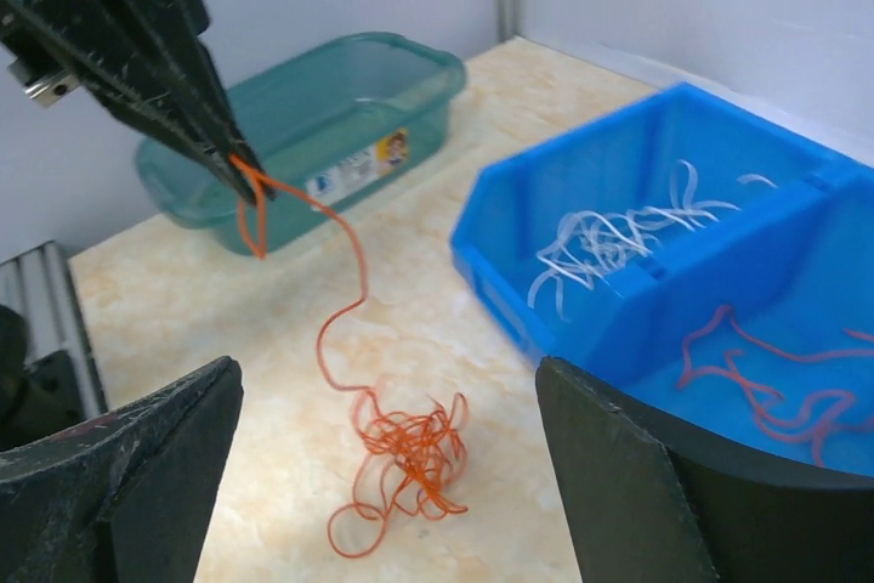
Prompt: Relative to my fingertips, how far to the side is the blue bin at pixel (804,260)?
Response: 29.6 centimeters right

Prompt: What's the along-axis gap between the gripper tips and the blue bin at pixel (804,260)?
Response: 18.3 centimeters

